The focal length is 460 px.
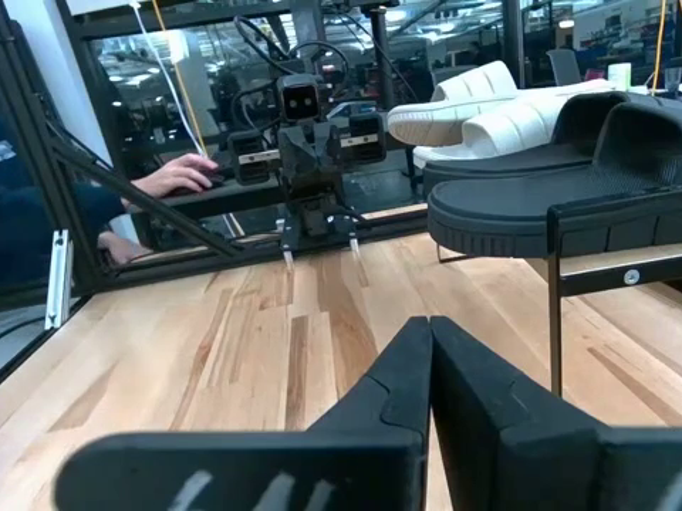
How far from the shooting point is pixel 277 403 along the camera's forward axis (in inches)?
15.95

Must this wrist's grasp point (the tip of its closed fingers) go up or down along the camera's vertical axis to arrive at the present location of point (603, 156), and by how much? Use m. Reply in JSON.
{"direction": "up", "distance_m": 0.081}

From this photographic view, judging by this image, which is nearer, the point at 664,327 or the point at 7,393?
the point at 664,327

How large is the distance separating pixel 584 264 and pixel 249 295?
0.499 meters

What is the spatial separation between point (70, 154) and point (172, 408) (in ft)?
1.489

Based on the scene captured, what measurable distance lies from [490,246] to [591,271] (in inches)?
1.97

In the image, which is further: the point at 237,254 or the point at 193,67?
the point at 193,67

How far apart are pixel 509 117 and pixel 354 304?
28.0 cm

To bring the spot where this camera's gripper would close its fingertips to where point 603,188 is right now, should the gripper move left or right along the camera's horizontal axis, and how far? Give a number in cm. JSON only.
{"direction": "right", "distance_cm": 12.2}

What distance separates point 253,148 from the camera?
0.563 meters

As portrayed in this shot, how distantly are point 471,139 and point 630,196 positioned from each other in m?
0.243

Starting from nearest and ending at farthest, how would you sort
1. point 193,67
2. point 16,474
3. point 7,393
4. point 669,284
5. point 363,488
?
point 363,488 < point 16,474 < point 669,284 < point 7,393 < point 193,67

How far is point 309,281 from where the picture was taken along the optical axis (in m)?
0.656

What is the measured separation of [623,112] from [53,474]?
0.479 metres

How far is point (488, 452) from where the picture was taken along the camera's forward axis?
6.0cm

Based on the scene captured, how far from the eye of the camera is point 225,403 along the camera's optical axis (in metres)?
0.421

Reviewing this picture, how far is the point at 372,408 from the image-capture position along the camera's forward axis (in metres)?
0.063

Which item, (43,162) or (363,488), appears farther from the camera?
(43,162)

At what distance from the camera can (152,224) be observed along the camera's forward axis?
0.860 meters

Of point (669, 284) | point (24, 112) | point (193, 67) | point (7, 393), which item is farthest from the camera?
point (193, 67)

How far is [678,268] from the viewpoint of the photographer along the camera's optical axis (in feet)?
0.671

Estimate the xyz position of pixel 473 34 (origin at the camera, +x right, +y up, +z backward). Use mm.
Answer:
(1165, 1934, -3911)

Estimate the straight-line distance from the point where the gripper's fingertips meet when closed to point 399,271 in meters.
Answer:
0.528

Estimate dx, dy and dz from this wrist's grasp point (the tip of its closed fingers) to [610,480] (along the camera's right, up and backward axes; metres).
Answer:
(-0.001, 0.001, 0.074)

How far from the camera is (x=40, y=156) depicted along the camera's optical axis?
691mm

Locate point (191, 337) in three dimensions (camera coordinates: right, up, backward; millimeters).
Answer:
(-174, -96, -560)

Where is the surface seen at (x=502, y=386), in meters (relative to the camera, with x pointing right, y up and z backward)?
(0.024, -0.020, -0.067)
